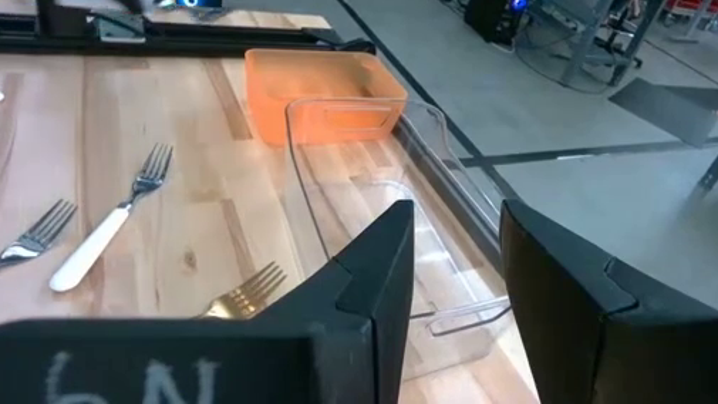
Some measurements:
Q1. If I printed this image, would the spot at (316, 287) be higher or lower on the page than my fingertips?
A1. lower

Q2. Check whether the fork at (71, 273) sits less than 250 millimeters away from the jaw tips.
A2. no

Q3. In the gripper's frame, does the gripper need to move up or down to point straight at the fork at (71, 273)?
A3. down

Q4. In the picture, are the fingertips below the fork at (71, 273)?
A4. no

